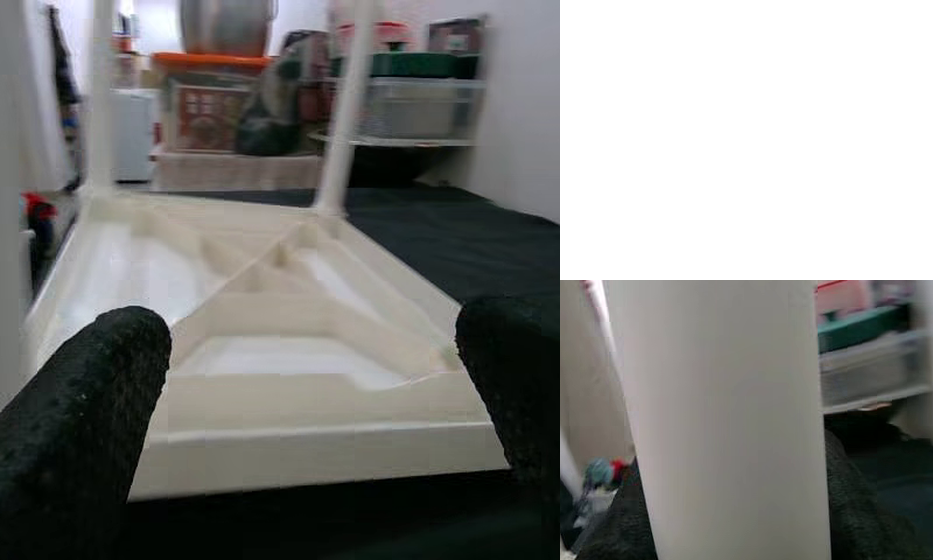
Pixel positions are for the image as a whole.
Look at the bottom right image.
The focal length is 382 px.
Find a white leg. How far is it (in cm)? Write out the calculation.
Position in the image: (722, 431)
Edges: (634, 444), (823, 431)
Apparent size = √((823 − 634)² + (444 − 431)²) = 189 px
Actual size ≈ 3.2 cm
Depth = focal length × actual size / apparent size = 382 × 3.2 / 189 = 6.5 cm
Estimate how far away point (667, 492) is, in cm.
5.8
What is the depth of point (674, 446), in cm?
6.1
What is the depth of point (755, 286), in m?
0.064
